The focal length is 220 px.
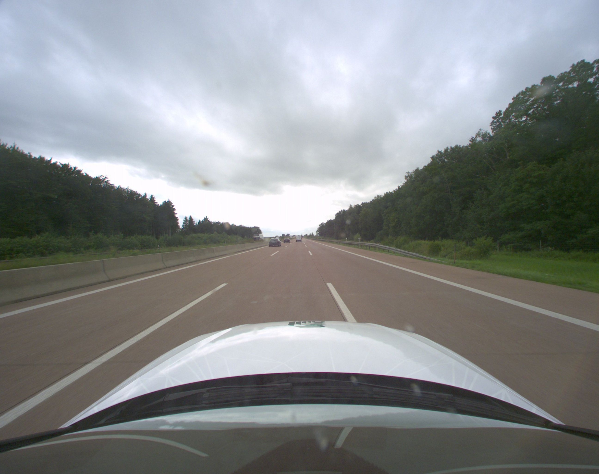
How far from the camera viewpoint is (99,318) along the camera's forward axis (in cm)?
443

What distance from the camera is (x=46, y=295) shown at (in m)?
6.26

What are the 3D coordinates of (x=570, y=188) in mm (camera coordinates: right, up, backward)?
(28123, 4898, -23623)

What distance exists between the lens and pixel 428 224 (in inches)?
1973

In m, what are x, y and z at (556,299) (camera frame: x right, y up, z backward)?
(5.92, -1.46, -5.25)

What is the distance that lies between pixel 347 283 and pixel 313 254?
12.3 metres

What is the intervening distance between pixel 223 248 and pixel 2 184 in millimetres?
62373

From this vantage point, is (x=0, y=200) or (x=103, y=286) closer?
(x=103, y=286)

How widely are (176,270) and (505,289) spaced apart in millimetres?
12619

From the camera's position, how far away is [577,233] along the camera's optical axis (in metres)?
24.3

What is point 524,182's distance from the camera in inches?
1138

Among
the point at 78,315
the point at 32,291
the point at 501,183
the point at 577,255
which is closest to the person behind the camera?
the point at 78,315

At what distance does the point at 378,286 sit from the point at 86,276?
9664 mm

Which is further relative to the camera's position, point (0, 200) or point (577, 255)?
point (0, 200)

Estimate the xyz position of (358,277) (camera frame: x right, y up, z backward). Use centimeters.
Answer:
(203, -154, -831)

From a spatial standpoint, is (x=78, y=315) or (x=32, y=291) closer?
(x=78, y=315)

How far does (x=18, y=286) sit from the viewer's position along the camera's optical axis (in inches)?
228

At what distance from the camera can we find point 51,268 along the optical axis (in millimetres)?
6631

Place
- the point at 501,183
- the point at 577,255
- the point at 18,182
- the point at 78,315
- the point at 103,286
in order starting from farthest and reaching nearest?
the point at 18,182 > the point at 501,183 > the point at 577,255 > the point at 103,286 > the point at 78,315

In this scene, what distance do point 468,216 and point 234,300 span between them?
151 ft

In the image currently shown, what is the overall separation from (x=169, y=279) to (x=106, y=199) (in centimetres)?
9057

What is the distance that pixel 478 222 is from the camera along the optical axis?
118 feet

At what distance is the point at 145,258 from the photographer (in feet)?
35.0
